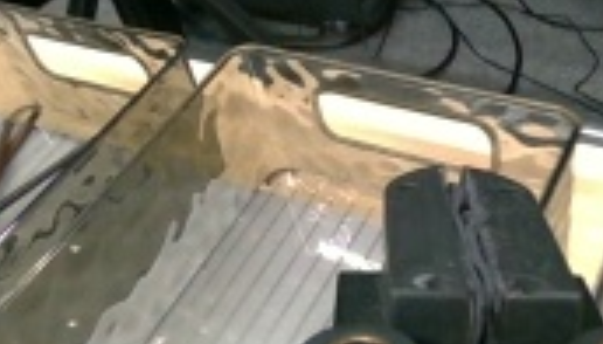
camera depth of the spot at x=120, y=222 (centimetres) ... 31.2
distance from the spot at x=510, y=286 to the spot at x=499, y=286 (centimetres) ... 0.1
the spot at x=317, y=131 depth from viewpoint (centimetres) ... 34.7
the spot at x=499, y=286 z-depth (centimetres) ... 7.6
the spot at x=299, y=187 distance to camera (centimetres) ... 37.0
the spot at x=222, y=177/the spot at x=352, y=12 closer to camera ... spot at x=222, y=177
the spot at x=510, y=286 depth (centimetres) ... 7.5
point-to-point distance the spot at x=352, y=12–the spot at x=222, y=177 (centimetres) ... 117.3
